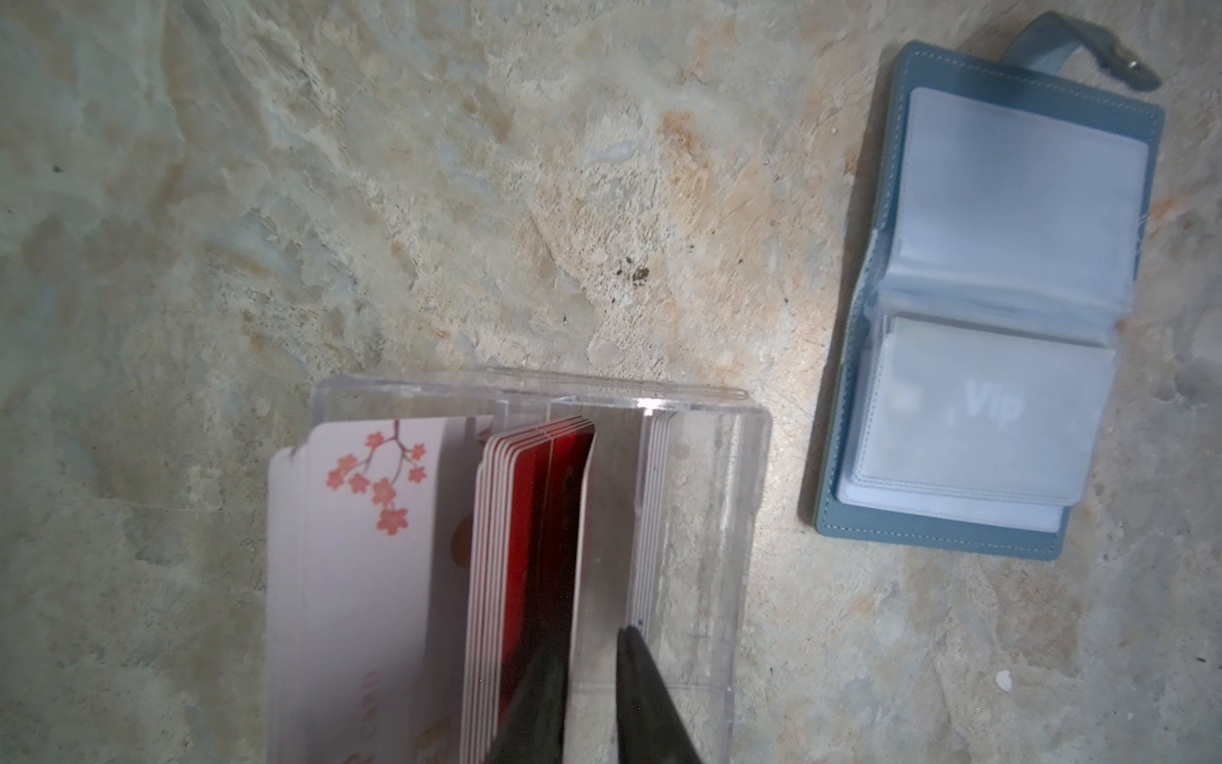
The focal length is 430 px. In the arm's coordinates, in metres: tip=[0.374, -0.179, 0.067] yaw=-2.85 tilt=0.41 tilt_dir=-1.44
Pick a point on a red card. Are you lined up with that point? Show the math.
Red card: pixel (549, 503)
Where the gripper would land: (572, 547)
Error right in the image ≈ -0.007 m
Error up in the image ≈ 0.031 m
Image right, in the arm's axes = (cos(yaw), sin(yaw)) = (cos(-2.85), sin(-2.85)) = (-0.958, -0.287)
Image up, in the arm's axes = (-sin(yaw), cos(yaw)) = (0.287, -0.958)
Move = error right × image right + error up × image up = -0.007 × (-0.958, -0.287) + 0.031 × (0.287, -0.958) = (0.016, -0.028) m
New position = tip + move = (0.374, -0.179) + (0.016, -0.028) = (0.390, -0.207) m
Distance to move = √(0.016² + (-0.028)²) = 0.032 m
Lined up (within 0.02 m)? 0.032 ≥ 0.02, so no
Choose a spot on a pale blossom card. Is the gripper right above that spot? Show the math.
Pale blossom card: pixel (357, 529)
Where the gripper would land: (572, 547)
Error right in the image ≈ -0.043 m
Error up in the image ≈ 0.031 m
Image right, in the arm's axes = (cos(yaw), sin(yaw)) = (cos(-2.85), sin(-2.85)) = (-0.958, -0.287)
Image up, in the arm's axes = (-sin(yaw), cos(yaw)) = (0.287, -0.958)
Move = error right × image right + error up × image up = -0.043 × (-0.958, -0.287) + 0.031 × (0.287, -0.958) = (0.050, -0.017) m
New position = tip + move = (0.374, -0.179) + (0.050, -0.017) = (0.424, -0.196) m
Distance to move = √(0.050² + (-0.017)²) = 0.053 m
Lined up (within 0.02 m)? 0.053 ≥ 0.02, so no
